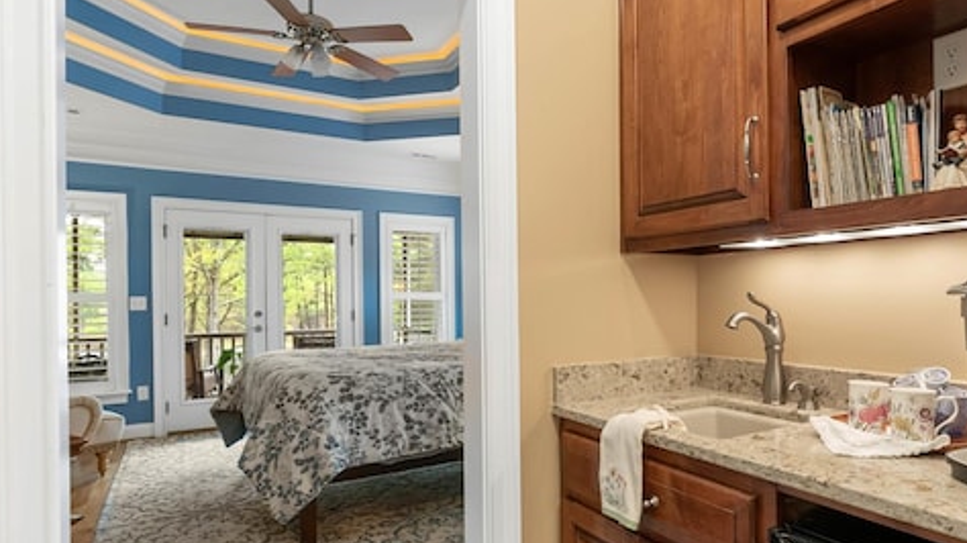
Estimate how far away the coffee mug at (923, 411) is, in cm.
120.4
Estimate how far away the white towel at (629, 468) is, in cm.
143.3
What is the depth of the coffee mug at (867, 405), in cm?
133.7
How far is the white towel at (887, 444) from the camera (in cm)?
118.7
